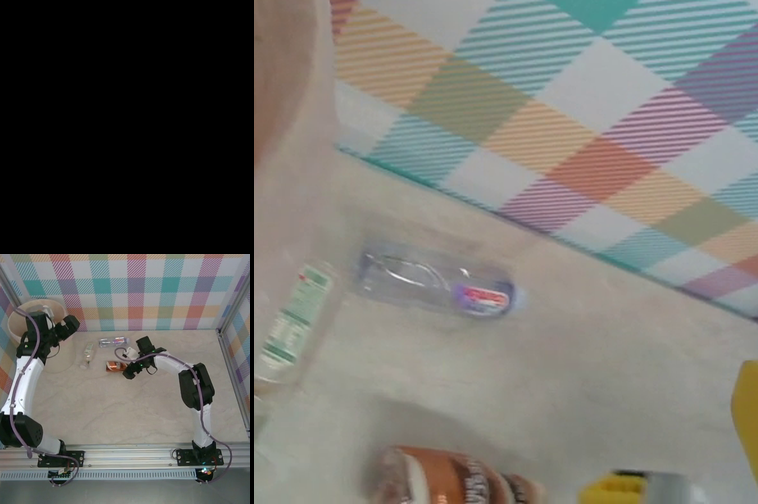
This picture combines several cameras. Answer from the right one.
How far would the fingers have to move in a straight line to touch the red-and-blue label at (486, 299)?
It measures 394 mm.

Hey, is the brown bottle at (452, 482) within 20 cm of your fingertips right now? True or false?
False

